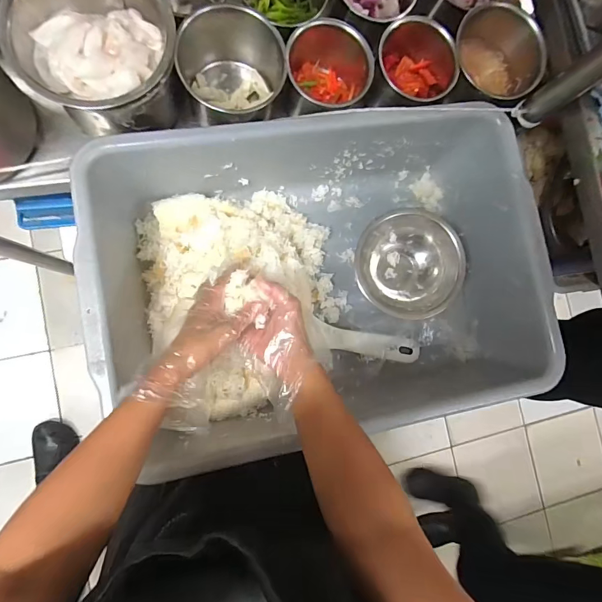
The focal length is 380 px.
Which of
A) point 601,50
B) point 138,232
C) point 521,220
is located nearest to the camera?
point 601,50

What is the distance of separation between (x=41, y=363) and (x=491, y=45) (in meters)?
1.378

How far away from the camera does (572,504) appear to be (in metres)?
1.444

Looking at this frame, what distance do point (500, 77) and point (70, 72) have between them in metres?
0.610

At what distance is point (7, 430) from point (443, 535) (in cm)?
145.1

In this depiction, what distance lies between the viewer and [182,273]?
1.918 ft

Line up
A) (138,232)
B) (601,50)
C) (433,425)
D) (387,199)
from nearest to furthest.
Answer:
(601,50), (138,232), (387,199), (433,425)

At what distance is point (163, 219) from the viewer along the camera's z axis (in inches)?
22.41

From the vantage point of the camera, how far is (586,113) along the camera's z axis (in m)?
0.504

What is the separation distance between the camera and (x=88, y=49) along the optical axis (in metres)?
0.401

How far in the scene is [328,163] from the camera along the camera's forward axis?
1.965ft

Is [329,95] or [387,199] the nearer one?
[329,95]

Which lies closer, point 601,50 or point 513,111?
point 601,50

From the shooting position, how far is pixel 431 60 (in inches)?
22.69

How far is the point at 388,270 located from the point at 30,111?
56.7 cm

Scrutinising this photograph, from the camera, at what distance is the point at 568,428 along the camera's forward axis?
1.439m

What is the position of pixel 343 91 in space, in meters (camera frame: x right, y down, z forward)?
(0.065, -0.316, 0.567)

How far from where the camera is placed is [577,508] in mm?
1442

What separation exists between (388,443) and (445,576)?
3.822ft

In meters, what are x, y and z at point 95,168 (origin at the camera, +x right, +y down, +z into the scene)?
(-0.248, -0.160, 0.454)

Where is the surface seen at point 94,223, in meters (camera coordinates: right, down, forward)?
(-0.251, -0.094, 0.457)

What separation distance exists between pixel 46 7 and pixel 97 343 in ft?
1.209
